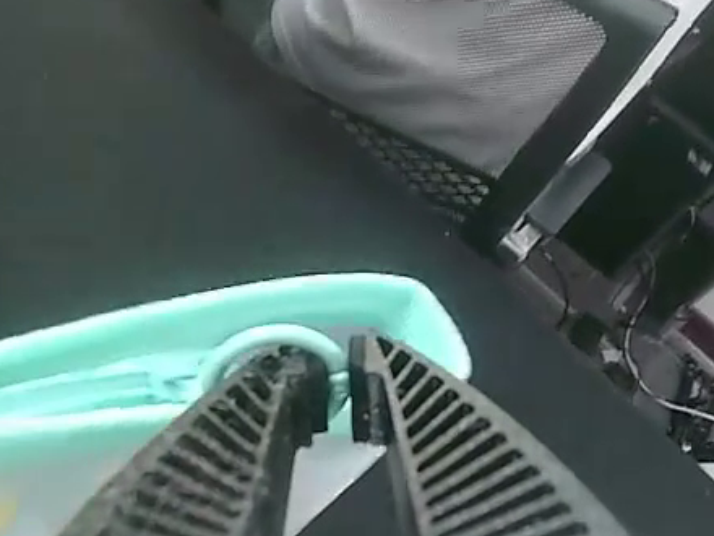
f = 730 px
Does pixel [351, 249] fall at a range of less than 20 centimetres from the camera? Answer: no
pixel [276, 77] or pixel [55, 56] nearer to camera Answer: pixel [55, 56]
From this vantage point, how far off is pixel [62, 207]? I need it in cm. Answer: 42.1 centimetres
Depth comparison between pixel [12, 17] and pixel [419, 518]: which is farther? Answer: pixel [12, 17]
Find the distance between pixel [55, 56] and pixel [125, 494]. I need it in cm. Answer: 47.6 centimetres
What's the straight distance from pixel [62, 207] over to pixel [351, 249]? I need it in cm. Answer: 17.7 centimetres
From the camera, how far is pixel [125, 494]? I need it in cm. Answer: 9.0 centimetres
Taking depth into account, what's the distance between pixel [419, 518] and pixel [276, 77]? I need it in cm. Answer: 53.2 centimetres
